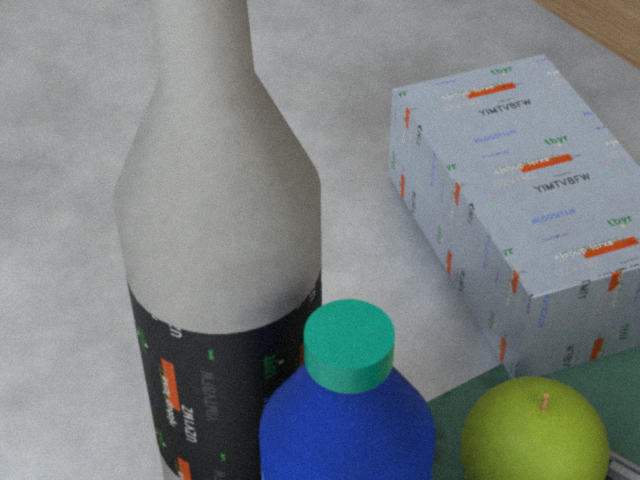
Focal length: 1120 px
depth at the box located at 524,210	22.6 inches
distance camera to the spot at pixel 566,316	21.8 inches
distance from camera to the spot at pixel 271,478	15.8 inches
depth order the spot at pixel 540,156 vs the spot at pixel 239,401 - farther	the spot at pixel 540,156
